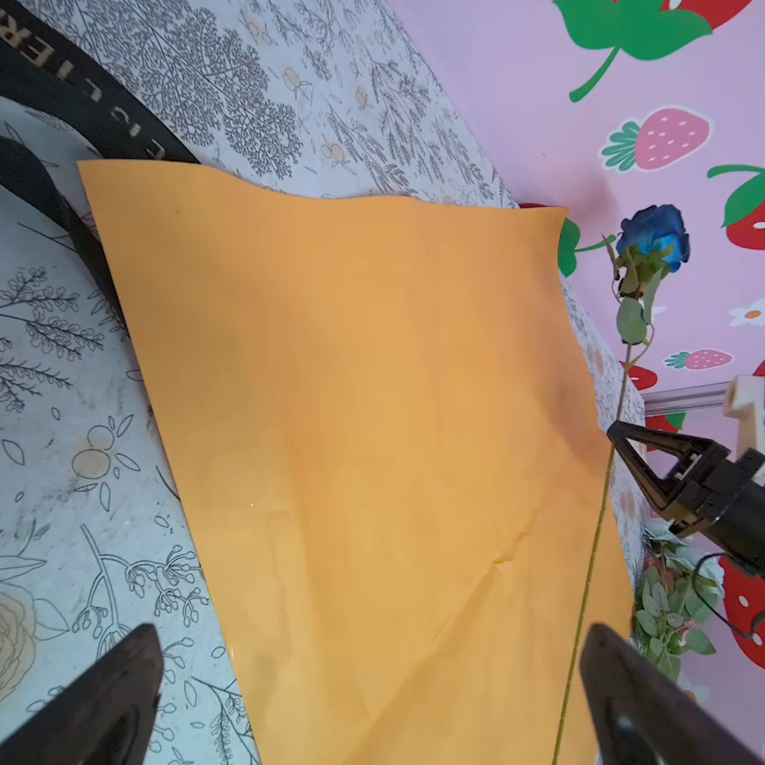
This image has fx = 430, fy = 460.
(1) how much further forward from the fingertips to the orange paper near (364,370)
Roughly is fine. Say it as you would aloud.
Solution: twenty centimetres
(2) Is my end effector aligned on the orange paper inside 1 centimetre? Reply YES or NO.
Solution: NO
